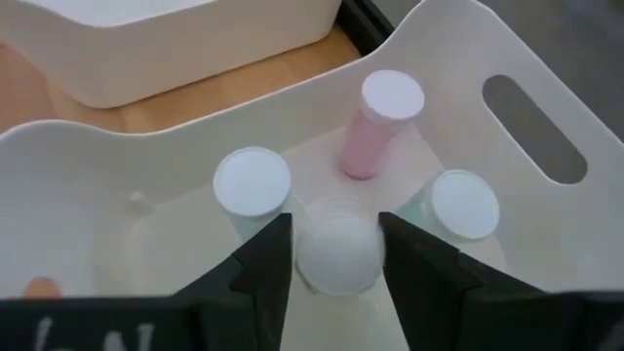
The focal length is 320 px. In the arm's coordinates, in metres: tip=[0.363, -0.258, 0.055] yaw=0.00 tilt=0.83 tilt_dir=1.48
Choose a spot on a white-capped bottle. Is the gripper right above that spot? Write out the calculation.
White-capped bottle: at (338, 248)
Spot straight below the gripper: (340, 230)
Gap right in the picture: about -0.003 m
Gap up in the picture: about -0.009 m
Picture right, in the arm's axes = (cos(yaw), sin(yaw)) = (cos(0.00), sin(0.00)) = (1.000, 0.000)
Picture up, in the arm's axes = (-sin(yaw), cos(yaw)) = (0.000, 1.000)
Move = gap right * picture right + gap up * picture up = -0.003 * (1.000, 0.000) + (-0.009) * (0.000, 1.000) = (-0.003, -0.009) m
Goal = tip + move = (0.363, -0.258) + (-0.003, -0.009) = (0.360, -0.267) m
Length of the move = sqrt((-0.003)^2 + (-0.009)^2) = 0.009 m
Lined up (within 0.02 m)? 0.009 < 0.02, so yes
